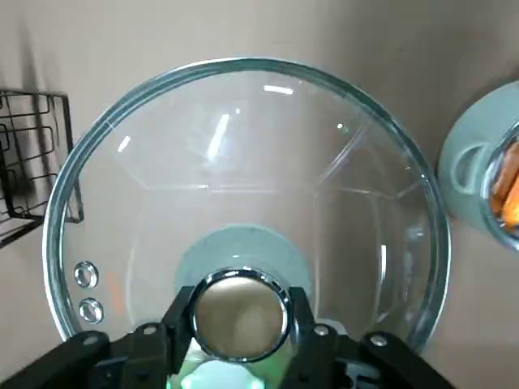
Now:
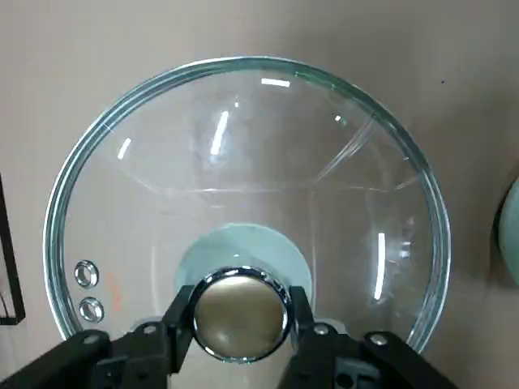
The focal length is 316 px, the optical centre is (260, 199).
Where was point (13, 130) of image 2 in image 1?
[80, 73]
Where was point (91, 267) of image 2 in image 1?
moved
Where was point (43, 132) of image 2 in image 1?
[101, 76]
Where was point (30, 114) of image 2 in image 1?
[93, 62]
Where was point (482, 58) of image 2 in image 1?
[432, 31]
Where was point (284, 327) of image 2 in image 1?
moved
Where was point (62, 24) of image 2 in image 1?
out of view
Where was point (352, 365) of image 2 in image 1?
on the gripper
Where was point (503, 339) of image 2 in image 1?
hidden
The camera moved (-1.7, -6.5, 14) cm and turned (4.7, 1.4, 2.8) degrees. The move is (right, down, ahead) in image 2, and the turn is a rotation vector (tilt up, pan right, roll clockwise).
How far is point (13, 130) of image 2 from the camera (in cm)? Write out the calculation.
In image 1: (80, 73)
Lens distortion: small
With the camera's turn undone = (80, 73) rotated by (-4.7, -1.4, -2.8) degrees = (70, 109)
Shift in x = 70 - 13 = 57 px
Pixels from centre = 70 - 260 = -190 px
Depth = (focal length × move right - pixels from centre × move ahead) / shift = (316 × (-1.7) - (-190) × 14) / 57 = (-537.2 - (-2660)) / 57 = 2122.8 / 57 = 37.2 cm
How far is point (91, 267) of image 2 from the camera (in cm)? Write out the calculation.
In image 1: it moved, so can't triangulate
Depth by eye ≈ 20.2 cm
